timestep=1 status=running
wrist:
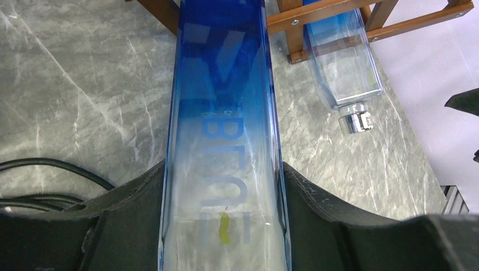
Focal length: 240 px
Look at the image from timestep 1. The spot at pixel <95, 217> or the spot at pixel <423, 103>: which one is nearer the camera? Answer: The spot at pixel <95, 217> is closer.
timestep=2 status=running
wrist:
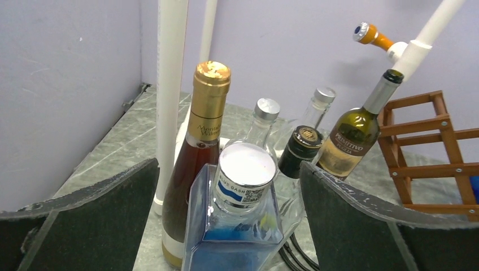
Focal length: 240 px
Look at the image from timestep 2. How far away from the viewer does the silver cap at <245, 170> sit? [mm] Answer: Around 139 mm.
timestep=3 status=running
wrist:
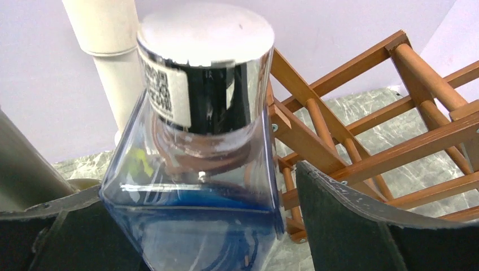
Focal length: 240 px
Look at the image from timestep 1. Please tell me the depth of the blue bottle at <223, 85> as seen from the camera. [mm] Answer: Somewhere near 139 mm.
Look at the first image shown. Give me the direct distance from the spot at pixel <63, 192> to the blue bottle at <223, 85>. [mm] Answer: About 151 mm apart.
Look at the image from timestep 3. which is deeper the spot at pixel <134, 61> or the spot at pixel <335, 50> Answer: I'd go with the spot at pixel <335, 50>.
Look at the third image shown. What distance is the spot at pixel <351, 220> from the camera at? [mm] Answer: It's about 78 mm away.
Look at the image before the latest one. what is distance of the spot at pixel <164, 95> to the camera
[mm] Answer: Roughly 257 mm.
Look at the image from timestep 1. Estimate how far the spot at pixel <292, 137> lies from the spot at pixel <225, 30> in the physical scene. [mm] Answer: 200 mm
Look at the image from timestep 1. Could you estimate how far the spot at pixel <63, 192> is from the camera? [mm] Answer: It's roughly 184 mm from the lens.
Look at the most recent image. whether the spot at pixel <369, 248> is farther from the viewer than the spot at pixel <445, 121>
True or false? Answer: false
